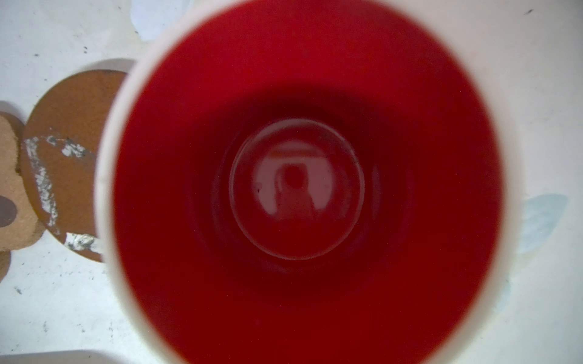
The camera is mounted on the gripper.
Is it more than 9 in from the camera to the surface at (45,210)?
No.
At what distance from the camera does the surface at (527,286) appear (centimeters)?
Around 14.2 cm.
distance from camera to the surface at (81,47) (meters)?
Around 0.124 m.
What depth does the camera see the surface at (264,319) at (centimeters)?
Around 7.3 cm.
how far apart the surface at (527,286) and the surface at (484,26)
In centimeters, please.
Around 16.3 cm.
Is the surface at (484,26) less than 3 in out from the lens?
No.
